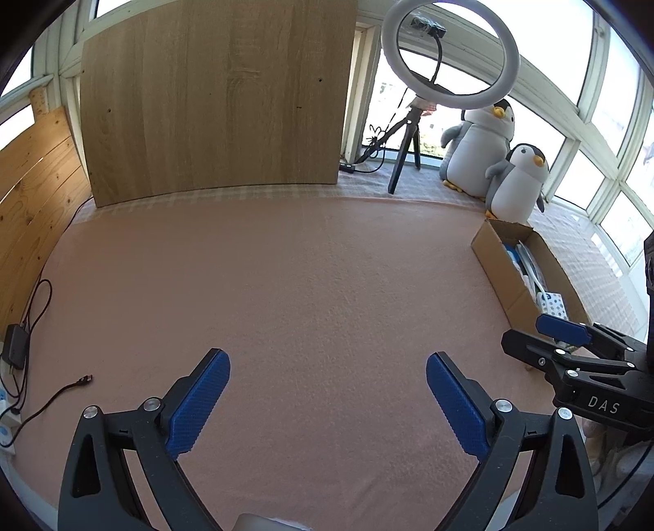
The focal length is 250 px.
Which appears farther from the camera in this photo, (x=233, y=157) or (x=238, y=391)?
(x=233, y=157)

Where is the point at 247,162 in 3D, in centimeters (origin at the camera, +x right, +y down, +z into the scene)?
(-14.9, -21.4, 41.0)

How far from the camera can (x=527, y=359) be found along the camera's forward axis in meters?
0.12

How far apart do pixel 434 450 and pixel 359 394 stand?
0.342 ft

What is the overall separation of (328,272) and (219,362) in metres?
0.24

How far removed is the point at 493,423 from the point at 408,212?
1.425 ft

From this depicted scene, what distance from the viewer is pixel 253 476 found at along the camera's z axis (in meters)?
0.17

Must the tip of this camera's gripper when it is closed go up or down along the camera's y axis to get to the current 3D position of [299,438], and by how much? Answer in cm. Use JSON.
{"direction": "down", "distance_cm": 11.3}

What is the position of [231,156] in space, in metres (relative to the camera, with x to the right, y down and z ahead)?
(-0.177, -0.223, 0.395)

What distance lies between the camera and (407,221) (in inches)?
16.69

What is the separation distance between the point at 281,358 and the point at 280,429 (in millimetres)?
74

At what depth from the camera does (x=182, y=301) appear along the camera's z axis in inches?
10.69

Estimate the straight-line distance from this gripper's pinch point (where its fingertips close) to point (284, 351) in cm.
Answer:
13.7

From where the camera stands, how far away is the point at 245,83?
0.31 metres

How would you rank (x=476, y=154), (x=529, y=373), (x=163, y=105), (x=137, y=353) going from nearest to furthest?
(x=137, y=353) < (x=529, y=373) < (x=163, y=105) < (x=476, y=154)

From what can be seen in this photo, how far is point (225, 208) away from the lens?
15.37 inches

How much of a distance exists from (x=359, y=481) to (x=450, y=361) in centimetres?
17.2

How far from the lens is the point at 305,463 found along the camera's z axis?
0.18m

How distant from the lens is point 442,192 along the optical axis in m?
0.53

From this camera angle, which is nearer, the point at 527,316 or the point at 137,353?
the point at 137,353

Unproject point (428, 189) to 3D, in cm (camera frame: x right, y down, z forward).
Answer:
(23.4, -20.8, 52.6)

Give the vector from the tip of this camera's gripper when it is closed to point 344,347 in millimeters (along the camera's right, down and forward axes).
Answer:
(17, 39, 133)

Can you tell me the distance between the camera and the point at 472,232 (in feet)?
1.44

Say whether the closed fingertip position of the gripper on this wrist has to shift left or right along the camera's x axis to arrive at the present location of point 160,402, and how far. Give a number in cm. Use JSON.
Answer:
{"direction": "left", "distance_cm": 5.6}

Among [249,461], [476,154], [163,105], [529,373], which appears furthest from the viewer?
[476,154]

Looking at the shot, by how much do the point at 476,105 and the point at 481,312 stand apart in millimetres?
374

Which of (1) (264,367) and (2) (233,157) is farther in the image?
(2) (233,157)
